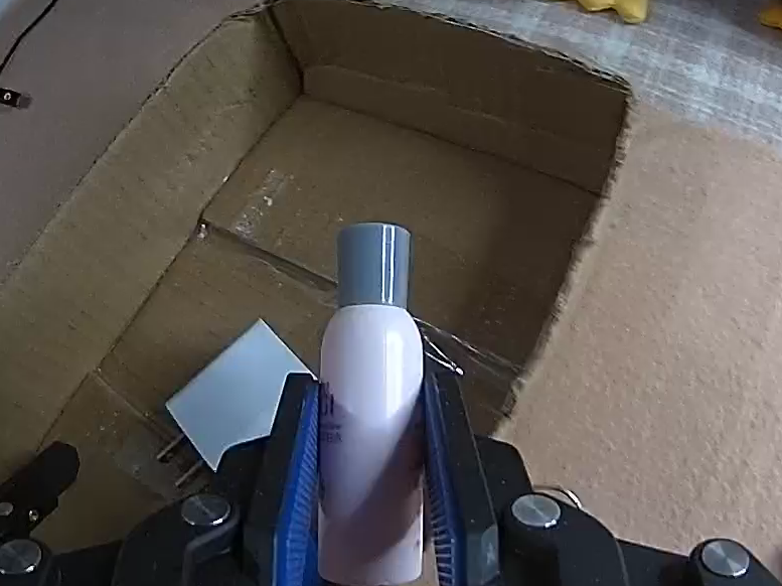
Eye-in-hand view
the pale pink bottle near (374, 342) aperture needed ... 1.7 cm.
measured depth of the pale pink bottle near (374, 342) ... 11.1 cm.
